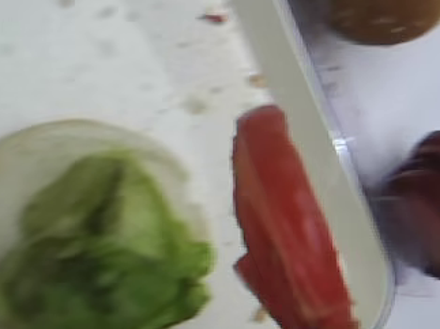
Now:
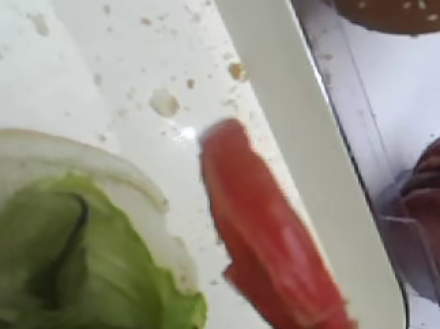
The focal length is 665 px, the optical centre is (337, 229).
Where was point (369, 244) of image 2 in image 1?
[360, 217]
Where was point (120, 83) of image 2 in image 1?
[158, 88]
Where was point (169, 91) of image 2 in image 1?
[198, 96]
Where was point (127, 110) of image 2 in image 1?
[163, 108]
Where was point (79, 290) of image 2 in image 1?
[116, 227]
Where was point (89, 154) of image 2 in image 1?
[132, 137]
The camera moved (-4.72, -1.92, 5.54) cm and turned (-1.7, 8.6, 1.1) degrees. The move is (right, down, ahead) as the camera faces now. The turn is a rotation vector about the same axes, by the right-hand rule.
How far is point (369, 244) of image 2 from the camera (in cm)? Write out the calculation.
Same point in image 1: (360, 217)
Lens distortion: small
With the camera's turn undone = (360, 217) rotated by (1.7, -8.6, -1.1) degrees = (259, 198)
Parallax in x = 259 - 369 = -110 px
Pixels from centre = 259 - 337 = -78 px
Depth = (focal length * move right - pixels from centre * move ahead) / parallax = (665 * (-4.72) - (-78) * 5.54) / (-110) = (-3138.8 - (-432.12)) / (-110) = -2706.68 / (-110) = 24.6 cm
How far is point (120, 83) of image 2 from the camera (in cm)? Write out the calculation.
Same point in image 1: (158, 88)
Lens distortion: small
With the camera's turn undone = (158, 88) rotated by (1.7, -8.6, -1.1) degrees = (41, 64)
Parallax in x = 41 - 120 = -79 px
Pixels from centre = 41 - 337 = -296 px
Depth = (focal length * move right - pixels from centre * move ahead) / parallax = (665 * (-4.72) - (-296) * 5.54) / (-79) = (-3138.8 - (-1639.84)) / (-79) = -1498.96 / (-79) = 19.0 cm
